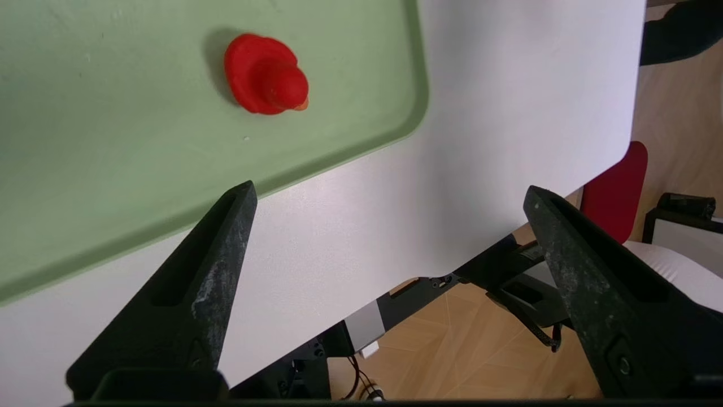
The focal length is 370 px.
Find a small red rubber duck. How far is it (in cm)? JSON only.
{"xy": [264, 75], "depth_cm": 20.7}
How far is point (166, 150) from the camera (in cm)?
21.5
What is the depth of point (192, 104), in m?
0.217
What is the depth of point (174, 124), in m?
0.214
